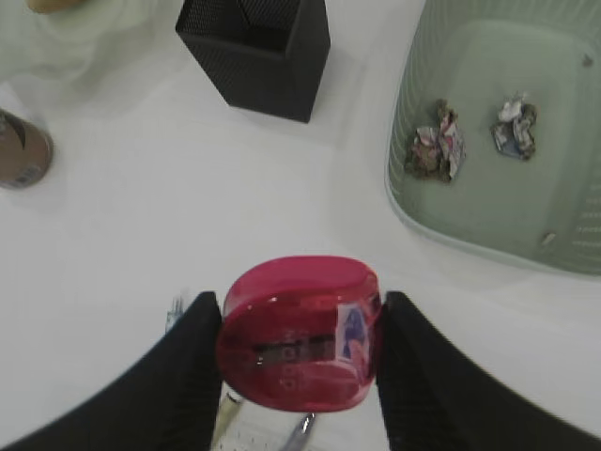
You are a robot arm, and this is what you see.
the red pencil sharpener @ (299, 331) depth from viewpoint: 10.7 cm
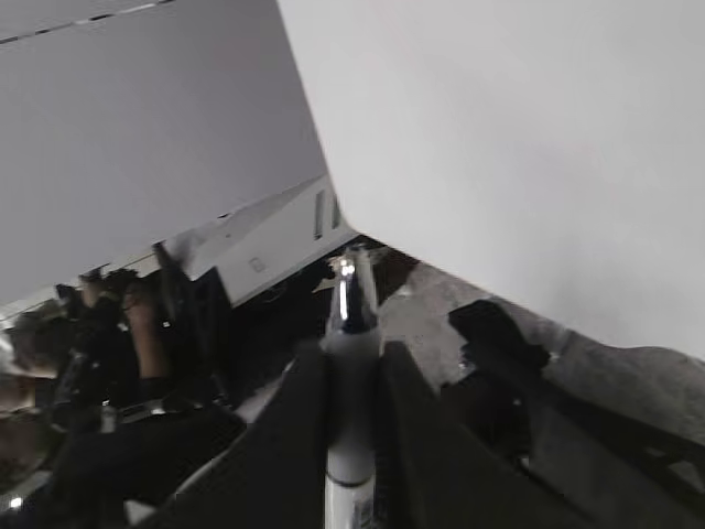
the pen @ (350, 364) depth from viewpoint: 10.7 cm
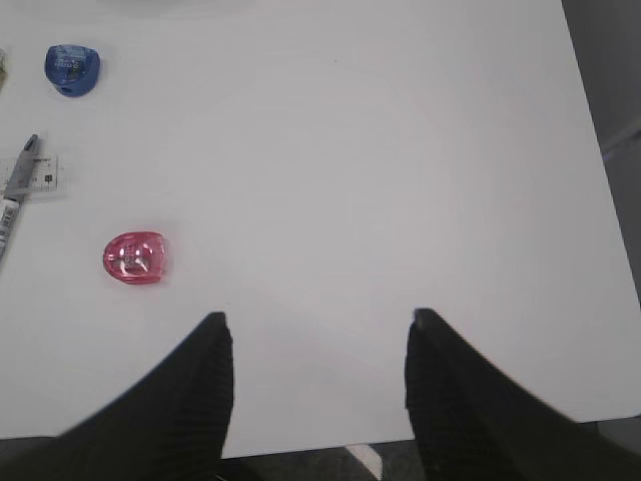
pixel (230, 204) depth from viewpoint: 38.8 cm
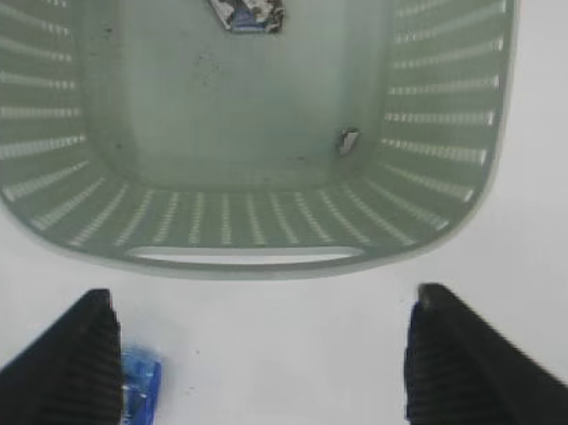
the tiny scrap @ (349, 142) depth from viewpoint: 27.7 cm
